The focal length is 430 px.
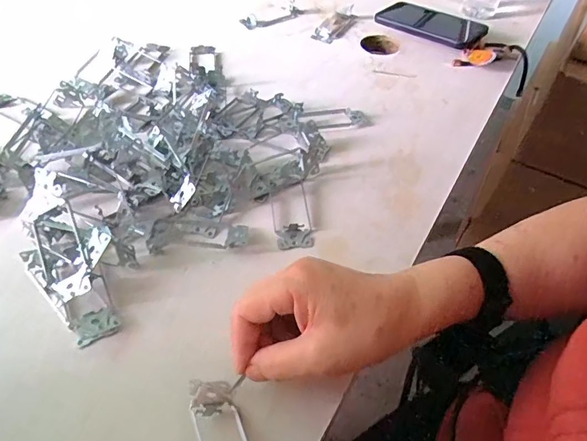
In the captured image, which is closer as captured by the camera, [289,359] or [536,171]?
[289,359]

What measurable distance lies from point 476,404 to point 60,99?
549mm

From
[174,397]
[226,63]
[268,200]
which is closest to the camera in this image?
[174,397]

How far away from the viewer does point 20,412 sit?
12.34 inches

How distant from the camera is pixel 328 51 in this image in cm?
63.8

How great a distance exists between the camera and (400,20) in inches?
26.67

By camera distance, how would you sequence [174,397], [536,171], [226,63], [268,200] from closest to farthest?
1. [174,397]
2. [268,200]
3. [226,63]
4. [536,171]

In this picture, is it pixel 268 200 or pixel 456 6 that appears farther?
pixel 456 6

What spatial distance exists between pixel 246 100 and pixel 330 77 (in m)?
0.130

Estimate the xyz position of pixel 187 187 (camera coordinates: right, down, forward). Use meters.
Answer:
(-0.103, -0.032, 0.418)

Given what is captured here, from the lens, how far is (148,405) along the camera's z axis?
316 millimetres

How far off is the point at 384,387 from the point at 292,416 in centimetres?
8.2

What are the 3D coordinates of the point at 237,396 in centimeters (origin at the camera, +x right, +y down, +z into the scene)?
(-4.1, 13.0, 31.5)

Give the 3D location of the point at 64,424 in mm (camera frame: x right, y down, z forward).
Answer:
(-166, 147, 309)

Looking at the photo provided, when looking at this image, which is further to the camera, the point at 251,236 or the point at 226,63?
the point at 226,63

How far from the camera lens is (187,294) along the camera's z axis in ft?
1.235

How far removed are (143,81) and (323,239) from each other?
0.331 metres

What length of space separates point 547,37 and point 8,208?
1.423 m

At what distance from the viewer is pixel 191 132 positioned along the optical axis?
47.6 centimetres

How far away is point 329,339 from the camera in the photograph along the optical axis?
10.58 inches

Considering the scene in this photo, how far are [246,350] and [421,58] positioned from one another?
50.5 cm

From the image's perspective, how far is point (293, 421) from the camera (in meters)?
0.306

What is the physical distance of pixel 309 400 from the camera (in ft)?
1.027
